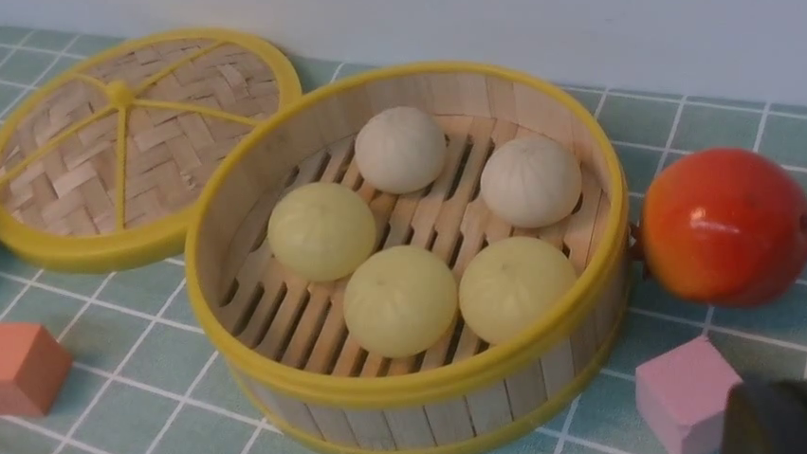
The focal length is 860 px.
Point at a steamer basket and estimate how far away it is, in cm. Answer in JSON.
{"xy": [425, 409], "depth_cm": 36.9}
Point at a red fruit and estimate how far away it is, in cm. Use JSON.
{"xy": [724, 236], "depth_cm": 38.2}
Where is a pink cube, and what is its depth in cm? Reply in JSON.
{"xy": [686, 378], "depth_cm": 37.1}
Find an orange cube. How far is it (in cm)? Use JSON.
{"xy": [16, 367], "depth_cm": 43.8}
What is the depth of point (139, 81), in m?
0.579
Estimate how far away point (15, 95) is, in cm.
66.3
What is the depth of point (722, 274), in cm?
38.9
